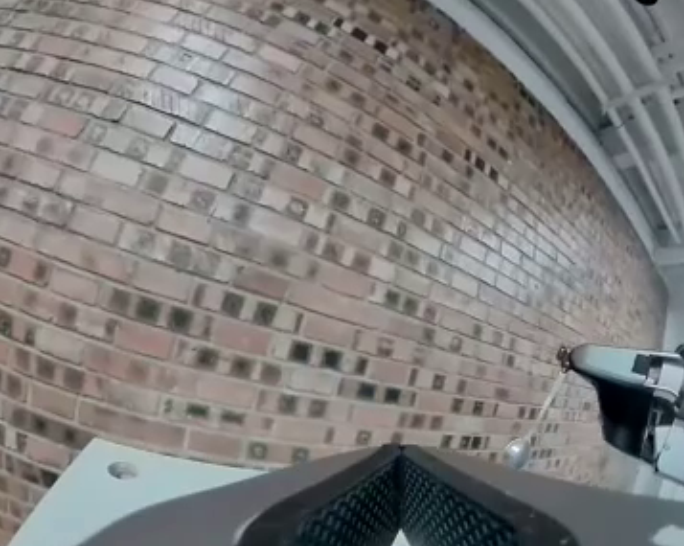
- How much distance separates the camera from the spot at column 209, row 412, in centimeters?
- Approximately 55.3cm.
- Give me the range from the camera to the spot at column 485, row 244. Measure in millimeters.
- Its depth is about 859mm.
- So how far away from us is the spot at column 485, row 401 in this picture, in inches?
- About 31.8in.
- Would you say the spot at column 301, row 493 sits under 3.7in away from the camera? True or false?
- true
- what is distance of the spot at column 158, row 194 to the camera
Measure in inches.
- It's about 22.2in away.
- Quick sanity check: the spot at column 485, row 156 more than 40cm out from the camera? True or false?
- true
